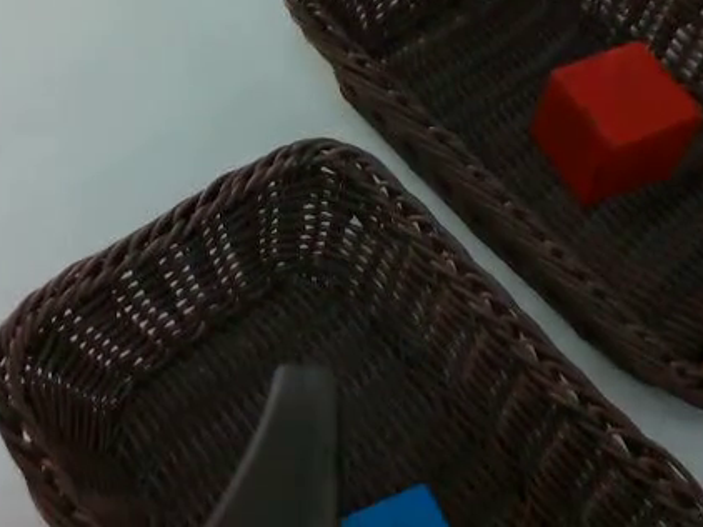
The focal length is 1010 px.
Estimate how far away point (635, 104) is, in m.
0.459
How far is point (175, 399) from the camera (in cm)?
43.8
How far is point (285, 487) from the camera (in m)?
0.086
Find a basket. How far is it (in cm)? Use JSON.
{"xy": [443, 5], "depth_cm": 56.6}
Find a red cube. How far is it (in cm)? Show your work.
Position in the image: (613, 125)
Edges: (541, 149), (690, 95)
Size in the image = √((690 − 541)² + (149 − 95)²) = 158 px
Real size ≈ 7.1 cm
Distance = focal length × real size / size in the image = 1010 × 7.1 / 158 = 45.4 cm
